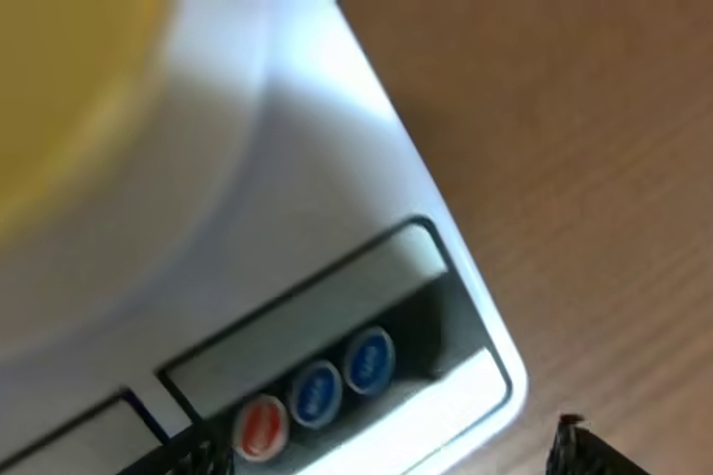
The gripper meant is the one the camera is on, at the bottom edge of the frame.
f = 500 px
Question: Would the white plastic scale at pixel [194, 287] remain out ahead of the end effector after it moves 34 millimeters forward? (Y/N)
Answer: N

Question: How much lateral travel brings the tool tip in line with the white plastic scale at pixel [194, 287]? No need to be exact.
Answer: 41 millimeters left

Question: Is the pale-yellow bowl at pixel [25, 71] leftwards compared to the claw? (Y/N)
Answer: Y

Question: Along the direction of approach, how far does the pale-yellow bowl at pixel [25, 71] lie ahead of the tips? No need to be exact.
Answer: approx. 12 millimeters

